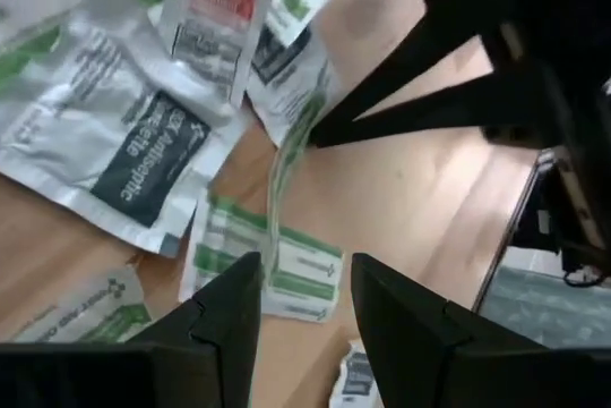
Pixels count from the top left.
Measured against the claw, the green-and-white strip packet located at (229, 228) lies left.
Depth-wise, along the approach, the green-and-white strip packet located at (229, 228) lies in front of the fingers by 0.016 m.
